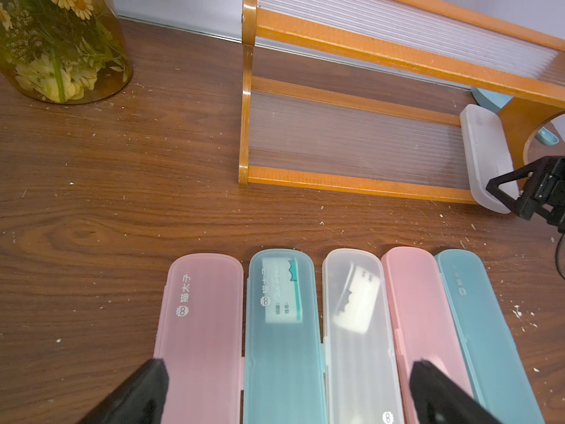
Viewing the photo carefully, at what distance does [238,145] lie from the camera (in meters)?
0.359

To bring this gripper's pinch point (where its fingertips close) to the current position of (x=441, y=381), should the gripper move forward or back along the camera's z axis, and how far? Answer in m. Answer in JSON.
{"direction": "back", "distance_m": 0.020}

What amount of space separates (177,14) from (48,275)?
0.446 metres

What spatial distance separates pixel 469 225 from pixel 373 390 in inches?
11.79

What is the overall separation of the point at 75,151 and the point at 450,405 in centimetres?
40.4

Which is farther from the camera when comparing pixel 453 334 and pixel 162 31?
pixel 162 31

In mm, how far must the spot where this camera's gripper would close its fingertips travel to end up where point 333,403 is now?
166

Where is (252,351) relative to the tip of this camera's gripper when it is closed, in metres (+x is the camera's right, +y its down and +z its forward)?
(-0.034, 0.066, 0.128)

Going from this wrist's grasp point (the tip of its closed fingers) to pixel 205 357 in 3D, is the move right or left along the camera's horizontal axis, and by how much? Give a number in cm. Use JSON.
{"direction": "left", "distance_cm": 7.4}

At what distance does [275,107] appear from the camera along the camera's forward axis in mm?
399

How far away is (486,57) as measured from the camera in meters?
0.278

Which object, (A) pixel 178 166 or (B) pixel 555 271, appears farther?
(B) pixel 555 271

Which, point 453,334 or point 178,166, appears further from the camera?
point 178,166

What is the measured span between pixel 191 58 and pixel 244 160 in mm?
253

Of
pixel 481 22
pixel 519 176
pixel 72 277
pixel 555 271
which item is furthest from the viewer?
pixel 555 271

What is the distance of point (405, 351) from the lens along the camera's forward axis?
239 mm

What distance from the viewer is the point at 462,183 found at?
0.399 metres

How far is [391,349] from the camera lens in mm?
242

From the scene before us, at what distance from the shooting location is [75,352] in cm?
21.3

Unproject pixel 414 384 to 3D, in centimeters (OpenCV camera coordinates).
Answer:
(4.8, 5.9, 8.0)

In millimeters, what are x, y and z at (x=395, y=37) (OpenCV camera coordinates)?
(120, -170, 256)

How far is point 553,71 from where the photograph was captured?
11.75 inches

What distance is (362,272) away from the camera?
279 mm

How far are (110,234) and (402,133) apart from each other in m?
0.467

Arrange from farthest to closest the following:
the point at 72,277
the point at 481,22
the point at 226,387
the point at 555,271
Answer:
the point at 555,271 → the point at 481,22 → the point at 72,277 → the point at 226,387

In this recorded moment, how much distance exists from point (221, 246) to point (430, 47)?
313 millimetres

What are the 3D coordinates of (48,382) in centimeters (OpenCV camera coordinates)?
(-19.5, 13.3, 20.0)
